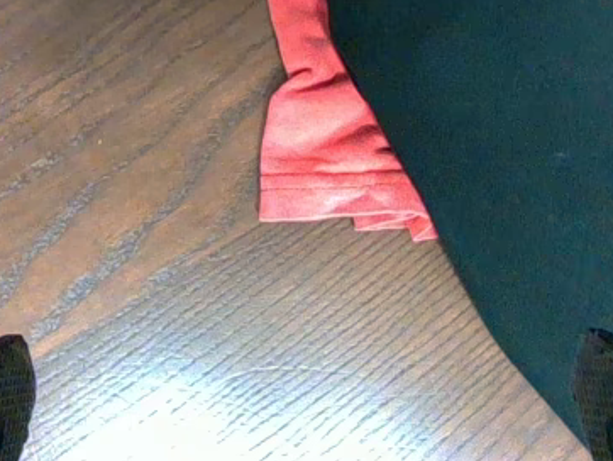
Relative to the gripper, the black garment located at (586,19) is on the right.
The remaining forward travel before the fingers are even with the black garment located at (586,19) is 0.18 meters.
